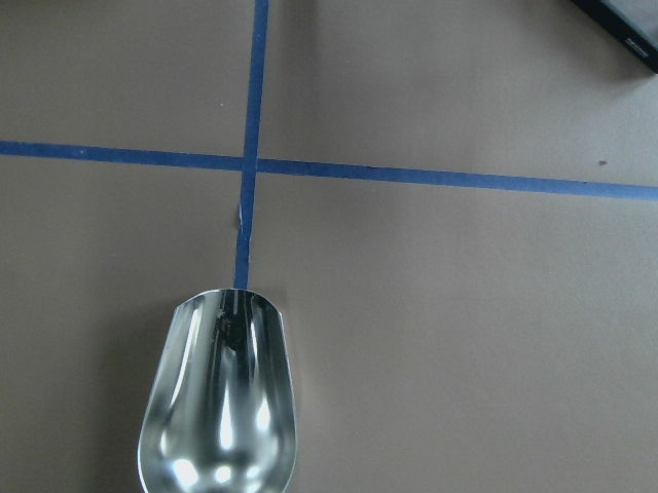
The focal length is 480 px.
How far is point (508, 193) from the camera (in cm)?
35.0
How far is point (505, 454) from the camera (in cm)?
34.3
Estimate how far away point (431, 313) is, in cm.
34.4
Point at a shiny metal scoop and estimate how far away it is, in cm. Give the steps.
Pixel: (218, 428)
Edges: (151, 390), (291, 390)
Span in the image = 291 − 151 = 140 px
Actual span ≈ 9.0 cm
Depth = focal length × actual span / span in the image = 480 × 9.0 / 140 = 30.9 cm
